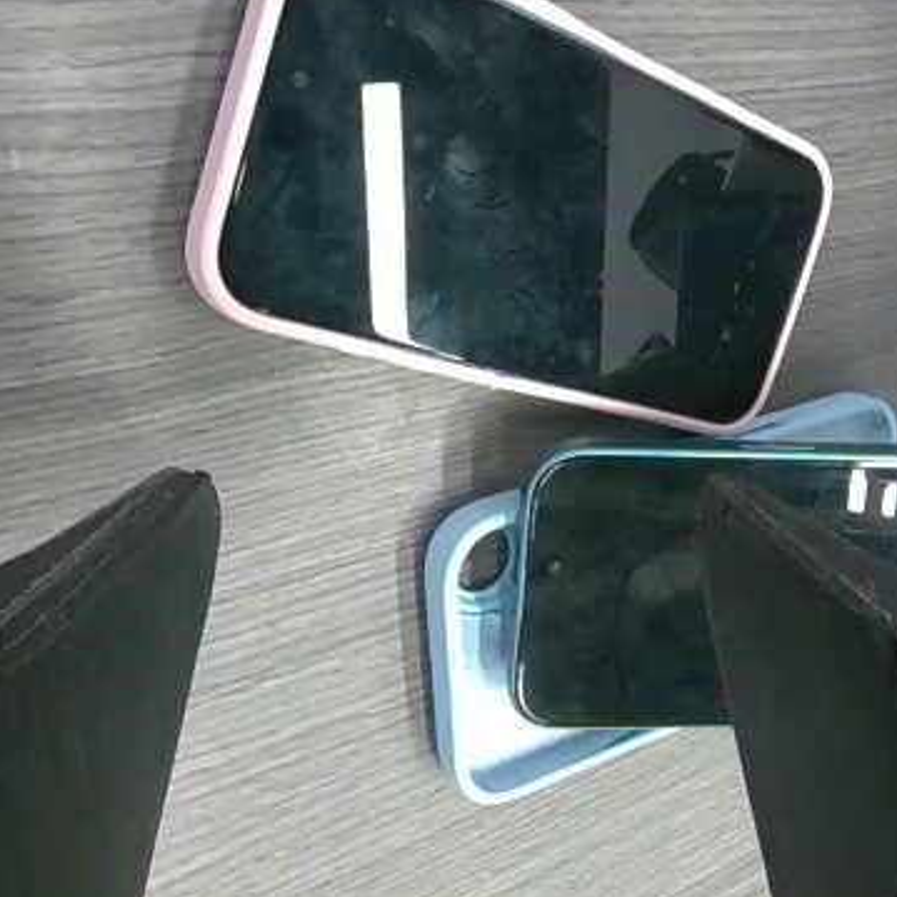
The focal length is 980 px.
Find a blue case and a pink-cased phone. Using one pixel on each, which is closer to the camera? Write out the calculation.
Blue case: at (500, 755), depth ≈ 23.6 cm
Pink-cased phone: at (228, 146), depth ≈ 16.7 cm
Depths: 16.7 < 23.6
Answer: pink-cased phone
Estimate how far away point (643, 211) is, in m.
0.217
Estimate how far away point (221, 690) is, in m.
0.202
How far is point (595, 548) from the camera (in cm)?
21.4
